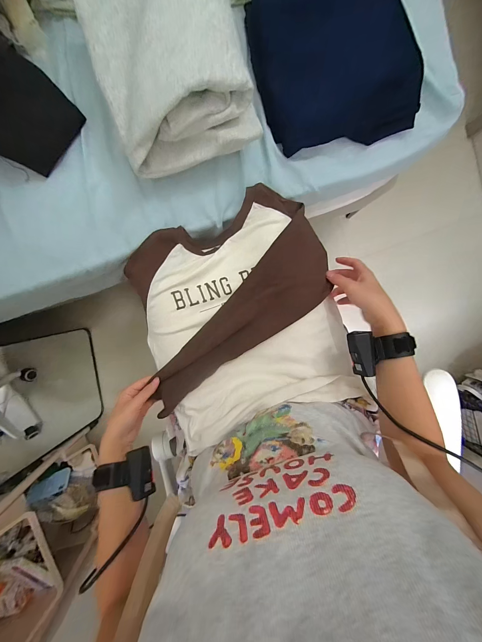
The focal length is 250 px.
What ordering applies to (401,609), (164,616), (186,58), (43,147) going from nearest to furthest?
(401,609) → (164,616) → (186,58) → (43,147)

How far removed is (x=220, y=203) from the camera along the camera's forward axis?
17.58 inches

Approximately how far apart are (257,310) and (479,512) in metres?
0.343

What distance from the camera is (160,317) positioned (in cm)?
44.3

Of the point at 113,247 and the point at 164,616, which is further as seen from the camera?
the point at 113,247

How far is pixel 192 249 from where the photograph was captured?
46.5cm

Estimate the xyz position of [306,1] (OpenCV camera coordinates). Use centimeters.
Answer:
(9.3, -45.5, 35.1)

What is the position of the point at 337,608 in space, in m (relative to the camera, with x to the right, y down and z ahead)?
(0.063, 0.188, 0.161)

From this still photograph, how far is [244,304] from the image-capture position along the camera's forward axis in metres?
0.434

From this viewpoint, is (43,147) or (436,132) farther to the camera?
(436,132)

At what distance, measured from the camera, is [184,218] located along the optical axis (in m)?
0.450

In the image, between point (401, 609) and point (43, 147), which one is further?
point (43, 147)

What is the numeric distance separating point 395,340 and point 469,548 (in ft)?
0.816

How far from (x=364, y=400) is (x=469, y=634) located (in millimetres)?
327

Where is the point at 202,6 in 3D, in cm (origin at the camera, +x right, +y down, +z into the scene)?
(-4.6, -38.2, 29.9)

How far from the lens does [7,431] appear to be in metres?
1.211

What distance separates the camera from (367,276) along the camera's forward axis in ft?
1.351

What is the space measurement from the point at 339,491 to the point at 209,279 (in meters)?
0.353

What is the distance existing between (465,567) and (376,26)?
632mm

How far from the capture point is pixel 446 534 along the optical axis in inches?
7.17

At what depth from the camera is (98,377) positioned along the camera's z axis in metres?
0.988

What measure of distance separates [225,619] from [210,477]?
0.195m

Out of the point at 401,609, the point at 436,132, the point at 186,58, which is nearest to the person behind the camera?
the point at 401,609
